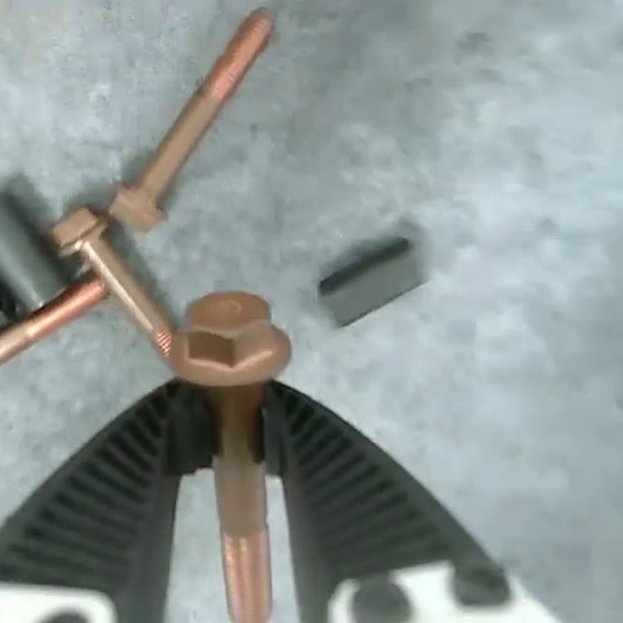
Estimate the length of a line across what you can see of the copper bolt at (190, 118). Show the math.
True size ≈ 7.6 cm
Edges: (127, 224), (256, 10)
Size in pixels = √((256 − 127)² + (224 − 10)²) = 250 px
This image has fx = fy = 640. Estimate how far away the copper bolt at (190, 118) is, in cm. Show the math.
Distance from the camera = focal length × true size ÷ size in pixels = 640 × 7.6 ÷ 250 = 19.5 cm
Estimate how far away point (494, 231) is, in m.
0.23
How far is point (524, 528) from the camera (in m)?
0.26
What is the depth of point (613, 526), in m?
0.27
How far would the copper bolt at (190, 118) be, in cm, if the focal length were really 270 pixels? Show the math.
Distance from the camera = focal length × true size ÷ size in pixels = 270 × 7.6 ÷ 250 = 8.2 cm
